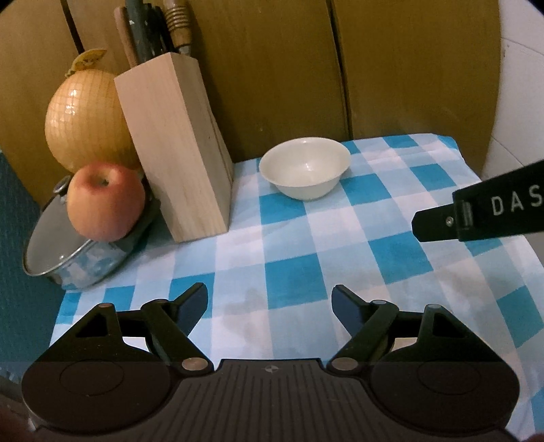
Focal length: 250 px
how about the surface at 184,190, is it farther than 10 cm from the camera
yes
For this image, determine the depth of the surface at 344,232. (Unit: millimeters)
275 mm
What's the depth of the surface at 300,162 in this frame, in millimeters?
350 mm
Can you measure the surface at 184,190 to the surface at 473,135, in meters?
0.565 m
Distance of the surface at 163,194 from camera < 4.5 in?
no
